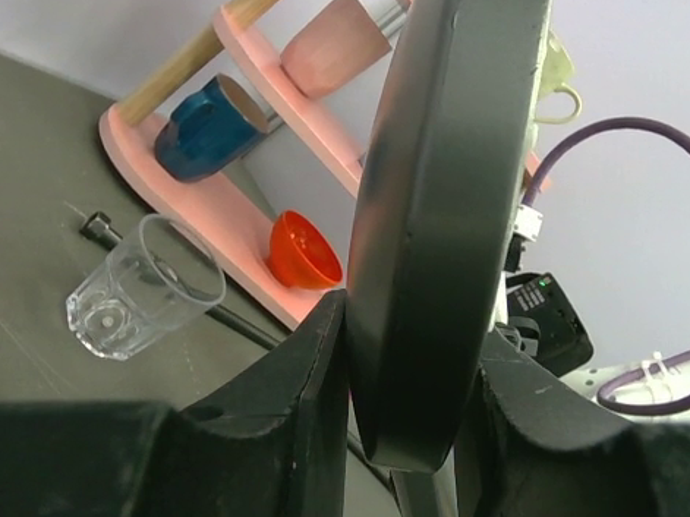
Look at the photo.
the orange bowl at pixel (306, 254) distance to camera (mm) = 733
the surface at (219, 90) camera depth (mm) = 599
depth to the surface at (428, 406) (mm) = 80
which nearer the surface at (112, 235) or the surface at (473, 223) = surface at (473, 223)
